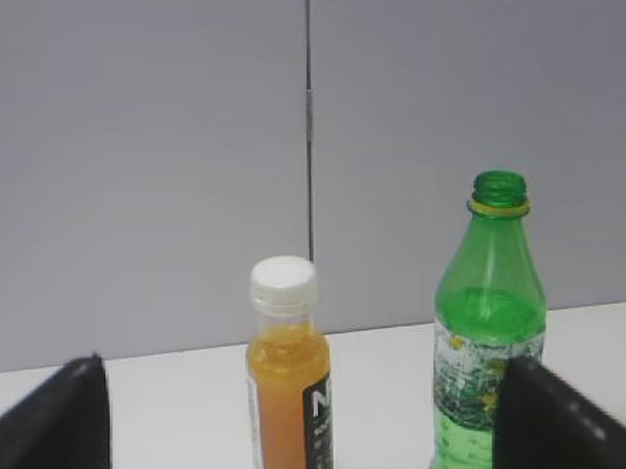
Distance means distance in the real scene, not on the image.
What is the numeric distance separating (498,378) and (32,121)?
0.377m

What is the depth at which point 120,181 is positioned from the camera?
21.82 inches

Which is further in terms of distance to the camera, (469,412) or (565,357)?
(565,357)

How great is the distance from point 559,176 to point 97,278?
1.362 ft

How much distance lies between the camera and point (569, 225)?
663mm

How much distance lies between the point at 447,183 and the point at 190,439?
0.304 meters

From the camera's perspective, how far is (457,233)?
64.0 centimetres

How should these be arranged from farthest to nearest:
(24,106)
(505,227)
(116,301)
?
(116,301) → (24,106) → (505,227)

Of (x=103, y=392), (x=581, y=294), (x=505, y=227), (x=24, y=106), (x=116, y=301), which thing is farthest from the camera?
(x=581, y=294)

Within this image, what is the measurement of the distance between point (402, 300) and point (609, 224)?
0.207 metres

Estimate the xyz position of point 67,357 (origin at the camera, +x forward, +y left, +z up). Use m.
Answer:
(0.608, 0.214, -0.107)

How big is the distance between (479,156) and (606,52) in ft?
0.434

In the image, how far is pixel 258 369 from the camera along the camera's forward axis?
38.6cm

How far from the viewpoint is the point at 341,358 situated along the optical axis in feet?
1.953

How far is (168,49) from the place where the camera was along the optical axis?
1.703 ft

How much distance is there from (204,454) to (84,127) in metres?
0.258

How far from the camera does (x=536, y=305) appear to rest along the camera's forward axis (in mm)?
370

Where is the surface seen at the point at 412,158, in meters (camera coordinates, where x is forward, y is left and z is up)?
(0.600, -0.085, 0.065)

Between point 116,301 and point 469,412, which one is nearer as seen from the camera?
point 469,412

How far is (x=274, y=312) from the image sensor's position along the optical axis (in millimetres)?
371

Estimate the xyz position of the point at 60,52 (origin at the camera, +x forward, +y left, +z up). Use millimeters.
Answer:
(504, 184, 133)

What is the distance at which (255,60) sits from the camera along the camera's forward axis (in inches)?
21.13
